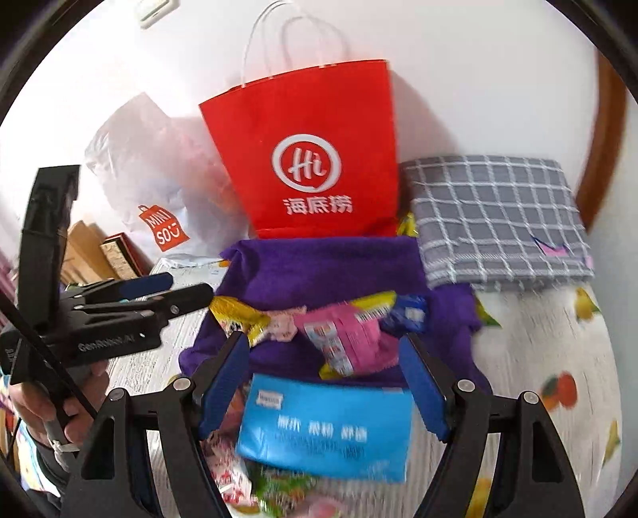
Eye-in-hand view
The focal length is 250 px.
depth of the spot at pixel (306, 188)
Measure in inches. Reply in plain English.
Approximately 12.4 inches.

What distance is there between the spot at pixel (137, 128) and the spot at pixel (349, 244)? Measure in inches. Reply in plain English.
Straight line: 14.1 inches.

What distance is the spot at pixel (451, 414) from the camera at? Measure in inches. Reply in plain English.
The spot at pixel (451, 414) sits about 2.4 inches away.

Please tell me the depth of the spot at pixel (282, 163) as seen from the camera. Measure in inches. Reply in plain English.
11.3 inches.

